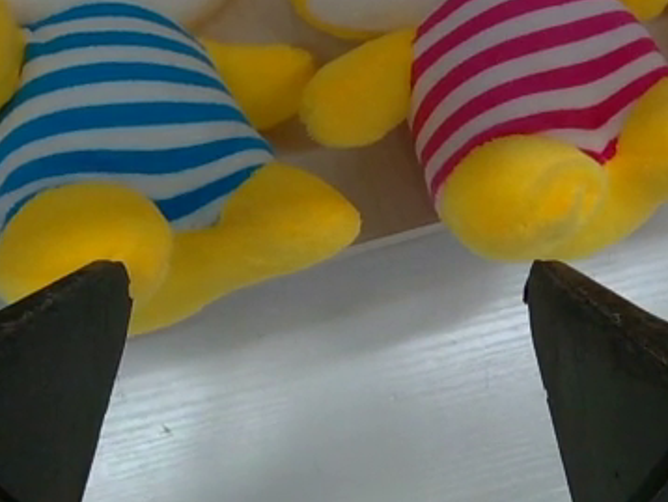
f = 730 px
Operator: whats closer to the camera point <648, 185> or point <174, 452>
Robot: point <648, 185>
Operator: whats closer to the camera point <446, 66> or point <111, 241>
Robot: point <111, 241>
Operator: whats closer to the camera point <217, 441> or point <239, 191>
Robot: point <239, 191>
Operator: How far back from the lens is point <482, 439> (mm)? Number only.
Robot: 306
